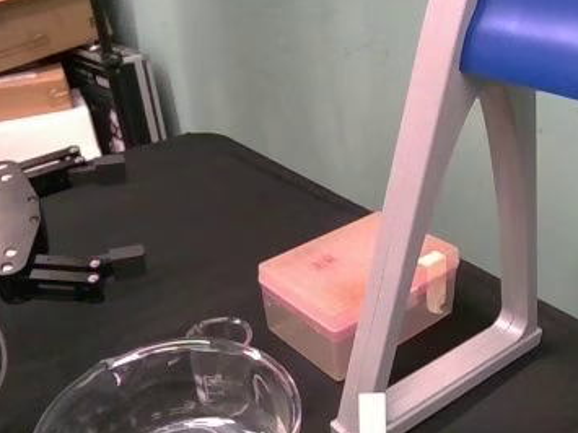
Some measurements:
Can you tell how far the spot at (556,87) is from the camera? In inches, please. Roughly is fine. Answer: ~10 in
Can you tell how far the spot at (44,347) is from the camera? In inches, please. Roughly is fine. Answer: ~18 in
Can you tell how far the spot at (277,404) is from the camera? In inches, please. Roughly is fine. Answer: ~10 in
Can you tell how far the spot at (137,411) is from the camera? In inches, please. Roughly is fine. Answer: ~11 in
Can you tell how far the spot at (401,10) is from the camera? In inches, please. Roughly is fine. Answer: ~35 in
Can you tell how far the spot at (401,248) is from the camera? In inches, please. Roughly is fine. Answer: ~12 in
